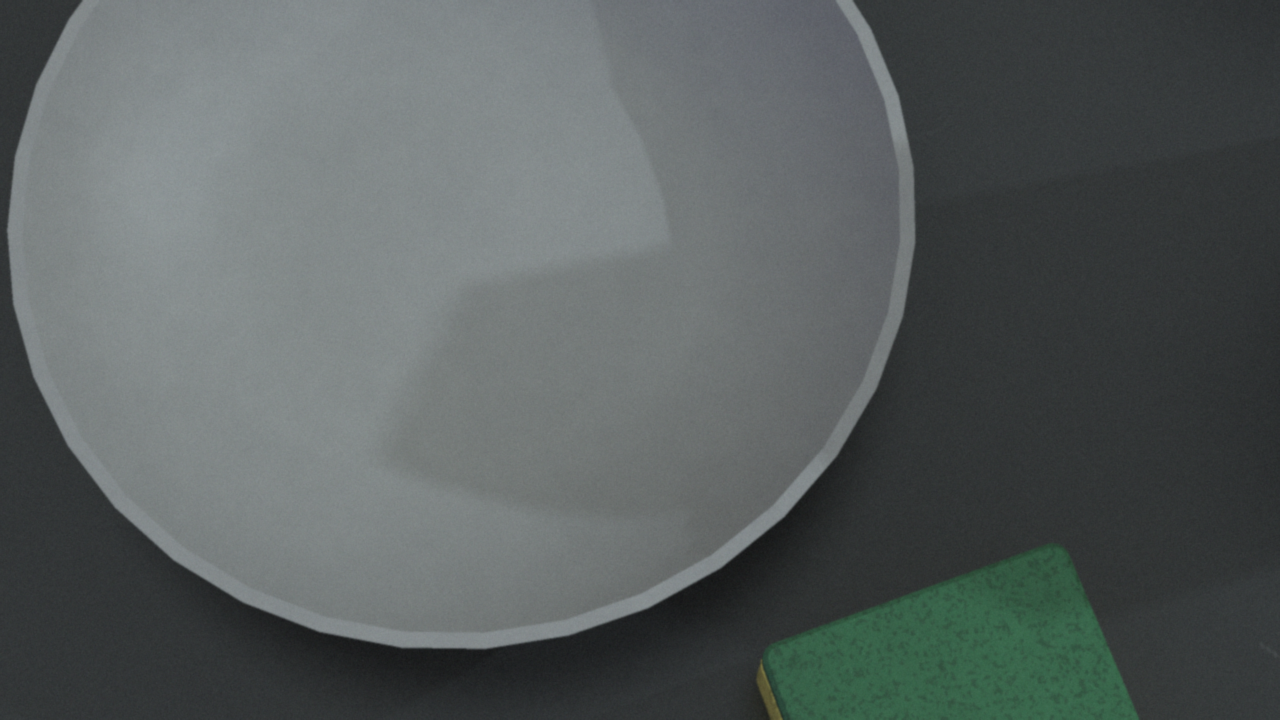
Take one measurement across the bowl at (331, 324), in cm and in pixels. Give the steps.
Real size ≈ 17.4 cm
Opposite edges: (19, 324), (899, 324)
Size in the image = 899 − 19 = 880 px
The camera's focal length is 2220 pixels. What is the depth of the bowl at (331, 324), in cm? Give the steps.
Depth = focal length × real size / size in the image = 2220 × 17.4 / 880 = 43.9 cm
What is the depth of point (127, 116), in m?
0.471
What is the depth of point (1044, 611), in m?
0.433
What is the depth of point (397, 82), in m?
0.493
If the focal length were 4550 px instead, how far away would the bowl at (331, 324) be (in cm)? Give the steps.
Depth = focal length × real size / size in the image = 4550 × 17.4 / 880 = 90.0 cm
